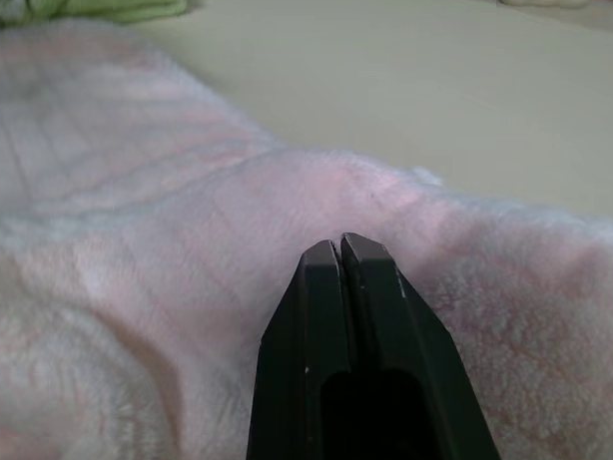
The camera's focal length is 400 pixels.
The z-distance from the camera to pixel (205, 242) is 10 centimeters.
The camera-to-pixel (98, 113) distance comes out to 16 centimeters.
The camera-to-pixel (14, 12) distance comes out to 25 centimeters.
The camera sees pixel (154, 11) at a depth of 31 centimeters.
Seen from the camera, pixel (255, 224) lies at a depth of 10 centimeters.
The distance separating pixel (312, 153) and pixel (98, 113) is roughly 10 centimeters.
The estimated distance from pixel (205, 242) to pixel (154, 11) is 29 centimeters.
